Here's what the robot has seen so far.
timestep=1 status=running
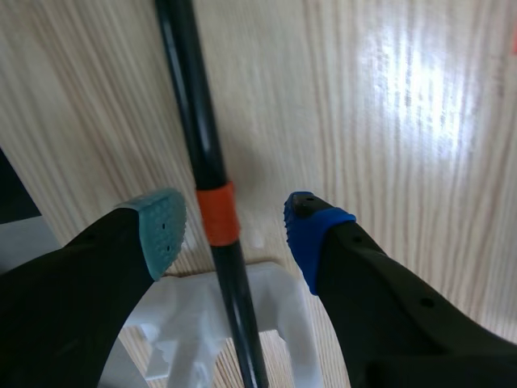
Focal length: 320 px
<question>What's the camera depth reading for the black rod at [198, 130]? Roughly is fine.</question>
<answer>98 millimetres</answer>
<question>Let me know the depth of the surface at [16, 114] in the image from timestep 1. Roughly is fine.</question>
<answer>116 millimetres</answer>
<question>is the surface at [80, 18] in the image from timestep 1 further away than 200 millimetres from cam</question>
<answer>no</answer>
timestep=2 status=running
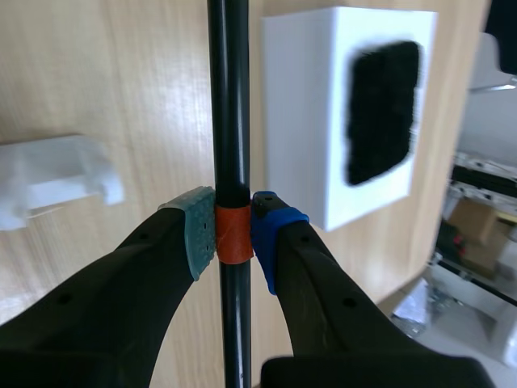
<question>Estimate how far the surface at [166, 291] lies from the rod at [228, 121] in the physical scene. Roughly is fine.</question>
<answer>57 millimetres</answer>
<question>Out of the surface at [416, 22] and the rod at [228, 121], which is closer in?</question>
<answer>the rod at [228, 121]</answer>
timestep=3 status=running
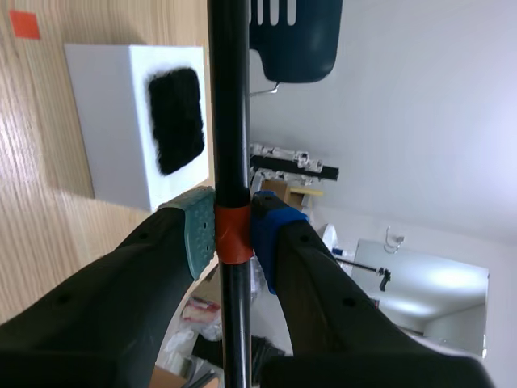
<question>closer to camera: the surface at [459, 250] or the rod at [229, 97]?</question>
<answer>the rod at [229, 97]</answer>
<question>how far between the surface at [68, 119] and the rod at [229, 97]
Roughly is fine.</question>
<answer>259 millimetres</answer>
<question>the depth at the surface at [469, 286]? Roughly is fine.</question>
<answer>2274 millimetres</answer>
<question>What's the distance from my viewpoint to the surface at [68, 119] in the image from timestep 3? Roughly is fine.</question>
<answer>295 millimetres</answer>
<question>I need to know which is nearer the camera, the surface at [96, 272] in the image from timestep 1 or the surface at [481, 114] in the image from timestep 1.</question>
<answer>the surface at [96, 272] in the image from timestep 1</answer>
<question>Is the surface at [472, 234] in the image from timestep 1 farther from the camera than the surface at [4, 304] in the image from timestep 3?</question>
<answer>no</answer>
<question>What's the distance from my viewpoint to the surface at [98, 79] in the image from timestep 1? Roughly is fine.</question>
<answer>111 millimetres</answer>
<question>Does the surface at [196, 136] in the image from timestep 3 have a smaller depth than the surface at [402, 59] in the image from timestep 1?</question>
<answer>no</answer>
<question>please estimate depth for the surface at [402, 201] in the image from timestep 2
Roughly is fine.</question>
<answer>454 millimetres</answer>
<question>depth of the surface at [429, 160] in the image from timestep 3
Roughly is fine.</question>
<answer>1804 millimetres</answer>
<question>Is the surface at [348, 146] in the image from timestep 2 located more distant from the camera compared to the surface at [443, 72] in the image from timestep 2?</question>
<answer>no</answer>
